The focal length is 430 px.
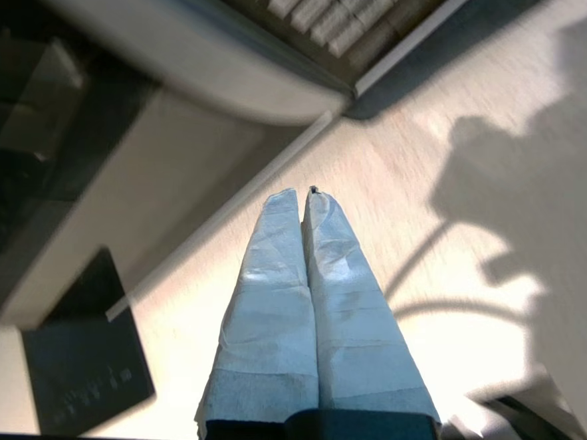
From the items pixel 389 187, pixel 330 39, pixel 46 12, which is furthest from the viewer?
pixel 389 187

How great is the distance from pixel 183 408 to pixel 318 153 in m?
0.31

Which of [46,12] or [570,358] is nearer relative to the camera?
[46,12]

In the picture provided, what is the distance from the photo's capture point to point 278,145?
349mm

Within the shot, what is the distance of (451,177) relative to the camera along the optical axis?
1.032ft

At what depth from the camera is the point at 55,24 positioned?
0.597ft

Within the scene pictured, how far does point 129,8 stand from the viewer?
0.554ft

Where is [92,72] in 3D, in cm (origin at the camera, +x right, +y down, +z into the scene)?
(-10.3, -7.5, 21.1)

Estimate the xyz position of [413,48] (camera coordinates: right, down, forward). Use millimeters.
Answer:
(89, -129, 331)

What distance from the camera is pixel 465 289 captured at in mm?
307

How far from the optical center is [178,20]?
18.2cm

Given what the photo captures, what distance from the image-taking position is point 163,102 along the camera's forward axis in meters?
0.25

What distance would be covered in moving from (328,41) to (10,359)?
787 mm

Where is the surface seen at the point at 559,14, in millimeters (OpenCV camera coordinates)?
(166, -129, 282)

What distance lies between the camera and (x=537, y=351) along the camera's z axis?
28.1 centimetres

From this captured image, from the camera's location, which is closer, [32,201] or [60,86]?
[60,86]

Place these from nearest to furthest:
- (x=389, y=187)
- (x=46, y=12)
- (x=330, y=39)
(x=46, y=12) < (x=330, y=39) < (x=389, y=187)

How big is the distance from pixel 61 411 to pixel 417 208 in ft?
1.97

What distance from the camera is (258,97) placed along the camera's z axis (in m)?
0.25

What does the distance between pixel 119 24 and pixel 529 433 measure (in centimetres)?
33.2

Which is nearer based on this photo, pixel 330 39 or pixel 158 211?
pixel 330 39

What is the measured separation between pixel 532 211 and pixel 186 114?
23.0 cm

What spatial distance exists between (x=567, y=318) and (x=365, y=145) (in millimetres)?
181
